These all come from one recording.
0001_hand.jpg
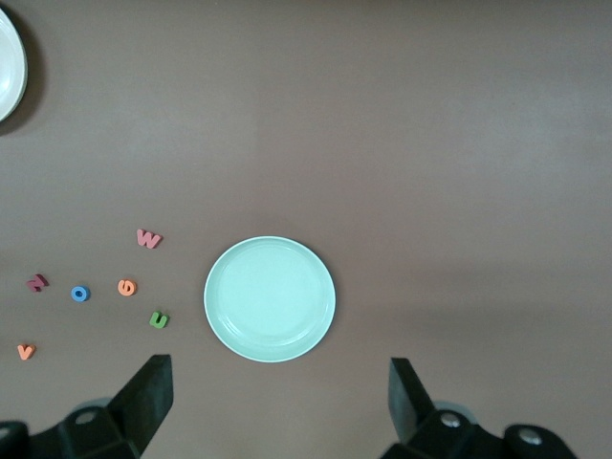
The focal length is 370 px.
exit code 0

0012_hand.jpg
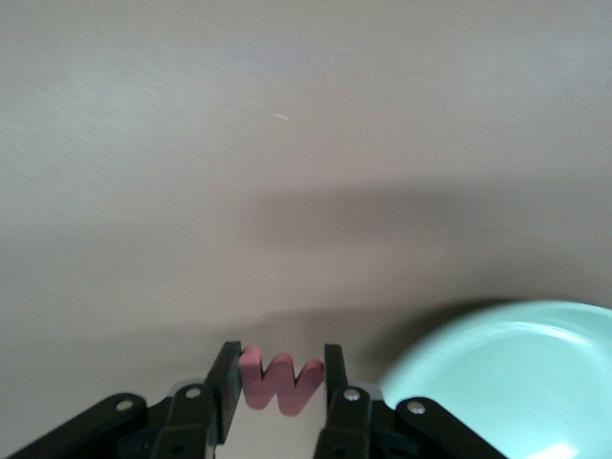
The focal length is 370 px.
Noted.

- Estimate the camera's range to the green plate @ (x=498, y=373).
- 21 cm
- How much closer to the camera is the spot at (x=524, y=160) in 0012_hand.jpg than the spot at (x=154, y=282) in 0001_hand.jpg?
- 39 cm
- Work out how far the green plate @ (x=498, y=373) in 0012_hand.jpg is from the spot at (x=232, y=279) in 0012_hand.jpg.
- 16 cm
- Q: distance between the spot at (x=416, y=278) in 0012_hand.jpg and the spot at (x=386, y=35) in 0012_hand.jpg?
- 13 cm
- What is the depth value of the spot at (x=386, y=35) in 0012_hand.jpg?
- 18 cm
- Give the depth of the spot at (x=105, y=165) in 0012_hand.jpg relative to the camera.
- 19 cm
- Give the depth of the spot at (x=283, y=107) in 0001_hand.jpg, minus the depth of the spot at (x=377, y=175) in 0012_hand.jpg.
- 35 cm
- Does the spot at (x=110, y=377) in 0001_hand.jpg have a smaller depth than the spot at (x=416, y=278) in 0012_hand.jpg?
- no
